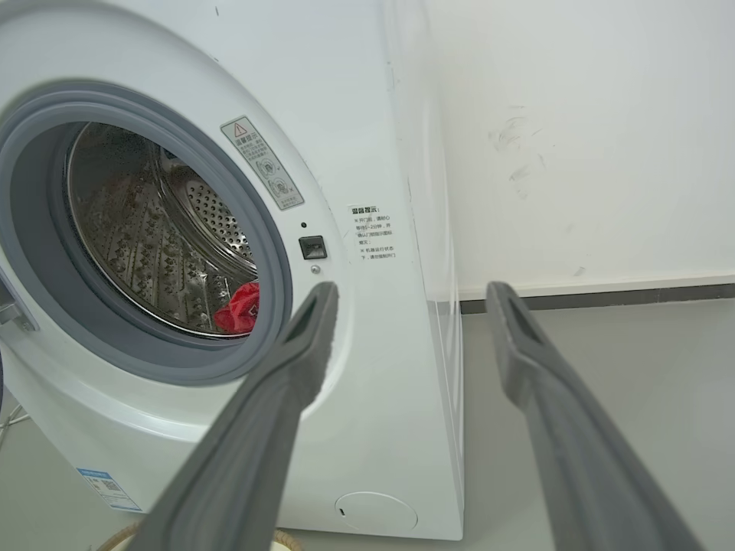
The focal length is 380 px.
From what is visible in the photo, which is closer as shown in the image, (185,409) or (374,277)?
(374,277)

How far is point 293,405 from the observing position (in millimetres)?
81

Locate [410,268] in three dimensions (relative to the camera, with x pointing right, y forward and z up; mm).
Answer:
(37, 319, 6)

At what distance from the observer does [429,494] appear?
1.546 ft

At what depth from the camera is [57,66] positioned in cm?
32.4

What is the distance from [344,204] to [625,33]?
2.385 feet

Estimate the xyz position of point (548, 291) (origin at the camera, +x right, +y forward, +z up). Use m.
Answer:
(0.456, 0.911, -0.039)

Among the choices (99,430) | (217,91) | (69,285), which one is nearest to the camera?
(217,91)

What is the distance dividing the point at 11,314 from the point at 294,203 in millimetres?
408

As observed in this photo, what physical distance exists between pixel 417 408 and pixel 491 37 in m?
0.712

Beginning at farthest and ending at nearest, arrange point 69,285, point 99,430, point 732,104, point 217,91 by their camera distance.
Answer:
1. point 732,104
2. point 99,430
3. point 69,285
4. point 217,91

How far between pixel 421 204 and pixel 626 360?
2.247 ft

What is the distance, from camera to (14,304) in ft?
1.577

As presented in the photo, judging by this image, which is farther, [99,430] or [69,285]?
[99,430]

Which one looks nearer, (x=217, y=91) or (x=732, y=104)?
(x=217, y=91)

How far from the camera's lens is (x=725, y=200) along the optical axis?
717mm

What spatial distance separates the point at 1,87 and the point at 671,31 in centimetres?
97.4

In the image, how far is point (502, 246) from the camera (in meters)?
0.901

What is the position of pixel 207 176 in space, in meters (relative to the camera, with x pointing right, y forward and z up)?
(-0.136, 0.335, 0.085)

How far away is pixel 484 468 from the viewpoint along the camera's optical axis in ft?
2.045

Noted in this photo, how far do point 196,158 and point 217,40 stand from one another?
10.0 centimetres

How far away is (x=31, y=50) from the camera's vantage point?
1.056 feet

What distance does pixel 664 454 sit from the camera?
0.558 m
